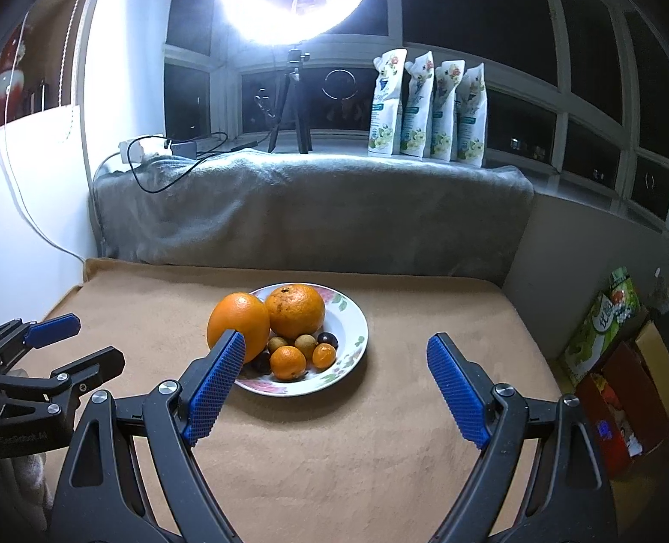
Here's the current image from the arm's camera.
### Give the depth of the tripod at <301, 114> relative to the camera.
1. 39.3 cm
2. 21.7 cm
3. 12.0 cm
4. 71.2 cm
1

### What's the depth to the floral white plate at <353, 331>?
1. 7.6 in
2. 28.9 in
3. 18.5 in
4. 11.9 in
4

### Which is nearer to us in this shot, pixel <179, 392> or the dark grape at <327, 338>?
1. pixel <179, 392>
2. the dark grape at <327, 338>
1

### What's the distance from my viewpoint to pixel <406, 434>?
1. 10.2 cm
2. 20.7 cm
2

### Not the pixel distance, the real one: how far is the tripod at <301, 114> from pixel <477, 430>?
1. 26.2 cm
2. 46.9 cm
2

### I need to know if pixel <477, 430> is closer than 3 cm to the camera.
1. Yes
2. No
2

